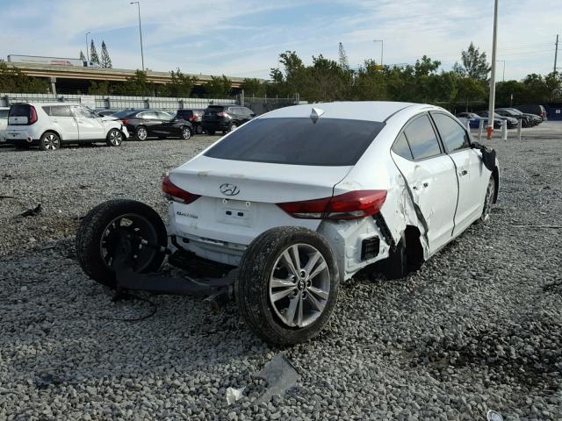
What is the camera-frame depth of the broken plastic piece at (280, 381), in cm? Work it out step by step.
Edges: (256, 401), (297, 371)
Actual size across the view ~ 29.3 cm
Size in the image = sqrt((297 - 256)**2 + (401 - 371)**2) = 51 px
Focal length ~ 520 px
Depth = focal length * actual size / size in the image = 520 * 29.3 / 51 = 298.7 cm
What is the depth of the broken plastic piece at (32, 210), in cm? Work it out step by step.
Edges: (20, 215), (41, 204)
Actual size across the view ~ 33.4 cm
Size in the image = sqrt((41 - 20)**2 + (215 - 204)**2) = 24 px
Depth = focal length * actual size / size in the image = 520 * 33.4 / 24 = 723.7 cm
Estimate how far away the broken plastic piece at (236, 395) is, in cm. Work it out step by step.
Edges: (225, 395), (243, 395)
Actual size across the view ~ 10.0 cm
Size in the image = 243 - 225 = 18 px
Depth = focal length * actual size / size in the image = 520 * 10.0 / 18 = 288.9 cm
